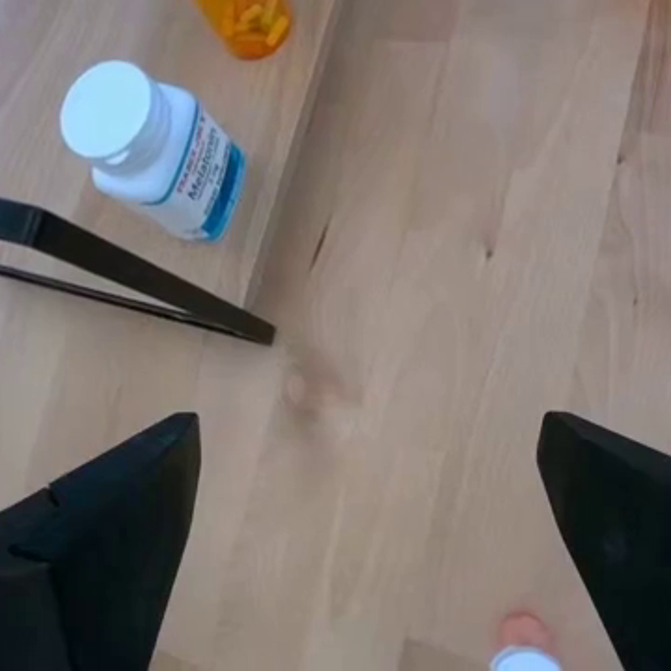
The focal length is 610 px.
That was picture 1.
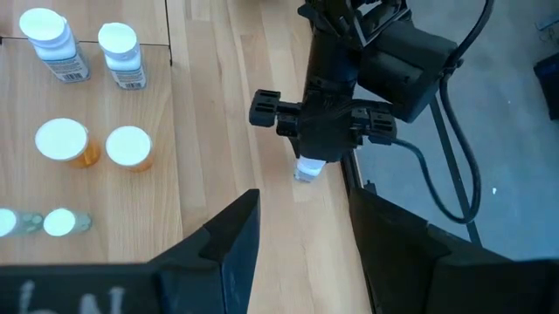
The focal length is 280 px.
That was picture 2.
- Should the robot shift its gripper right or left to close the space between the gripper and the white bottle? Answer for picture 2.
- left
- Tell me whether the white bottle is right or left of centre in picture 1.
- left
